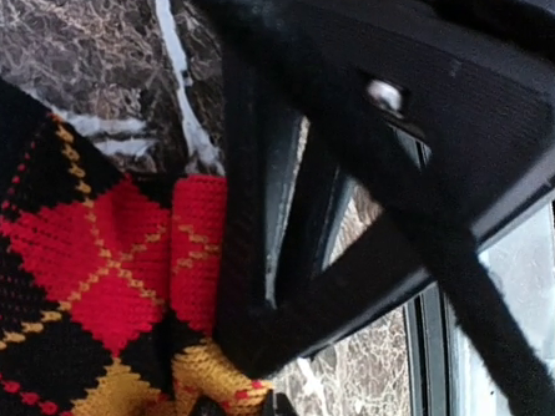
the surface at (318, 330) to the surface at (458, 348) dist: 18.5 cm
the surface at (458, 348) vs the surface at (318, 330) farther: the surface at (458, 348)
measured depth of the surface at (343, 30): 6.1 cm
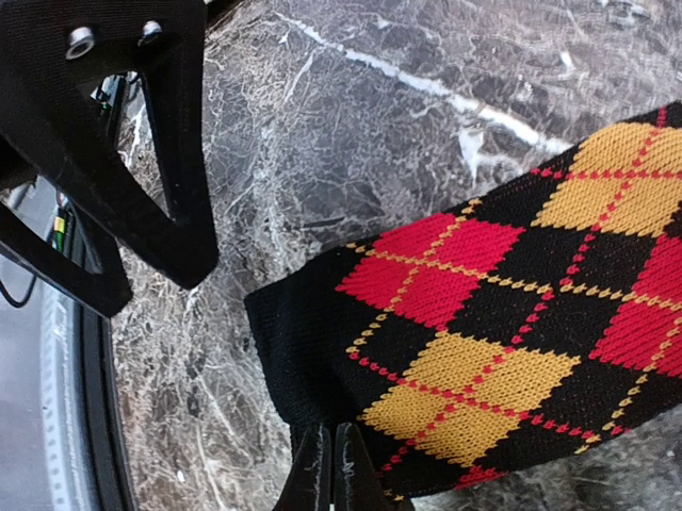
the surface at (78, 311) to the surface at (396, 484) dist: 24.2 cm
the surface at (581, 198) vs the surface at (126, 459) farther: the surface at (126, 459)
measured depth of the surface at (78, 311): 21.9 cm
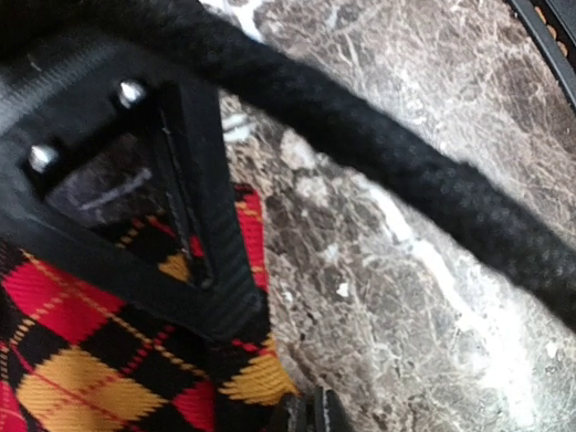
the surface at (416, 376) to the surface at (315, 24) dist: 12.1 cm
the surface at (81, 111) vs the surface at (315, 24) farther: the surface at (315, 24)
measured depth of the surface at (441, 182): 10.9 cm
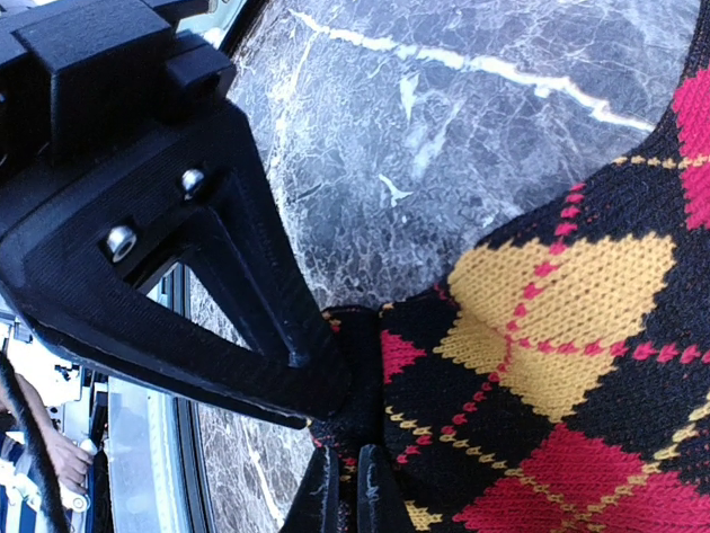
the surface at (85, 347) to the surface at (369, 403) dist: 6.8 cm
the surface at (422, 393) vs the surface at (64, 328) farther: the surface at (422, 393)
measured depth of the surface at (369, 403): 9.1 cm
